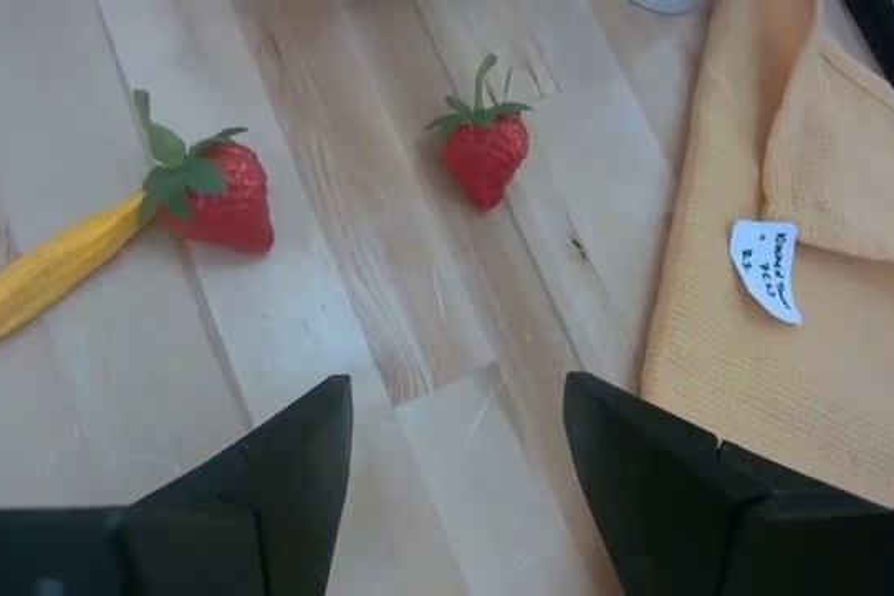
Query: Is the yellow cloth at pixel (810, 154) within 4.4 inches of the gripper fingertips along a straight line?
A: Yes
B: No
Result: B
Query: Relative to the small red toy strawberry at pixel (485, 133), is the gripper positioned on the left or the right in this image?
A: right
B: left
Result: B
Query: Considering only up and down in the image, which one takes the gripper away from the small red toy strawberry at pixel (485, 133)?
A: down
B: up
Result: A
